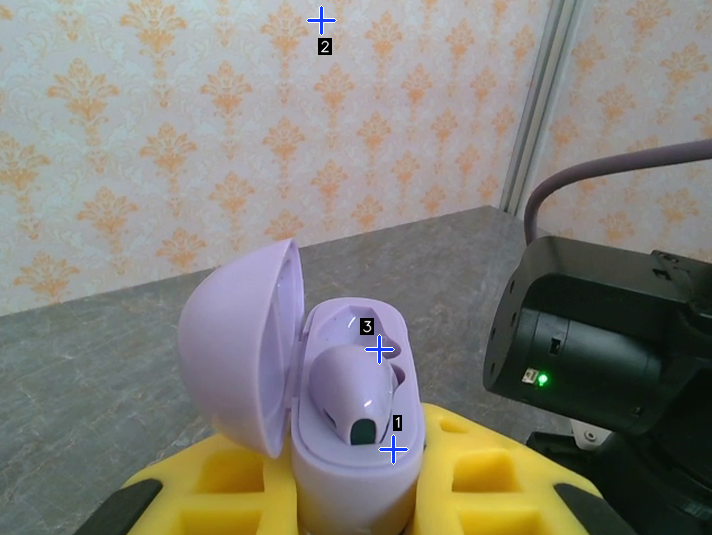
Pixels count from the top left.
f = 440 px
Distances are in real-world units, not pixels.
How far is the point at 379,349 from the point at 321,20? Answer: 54 cm
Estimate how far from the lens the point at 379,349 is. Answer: 9 cm
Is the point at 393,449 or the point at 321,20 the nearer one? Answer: the point at 393,449
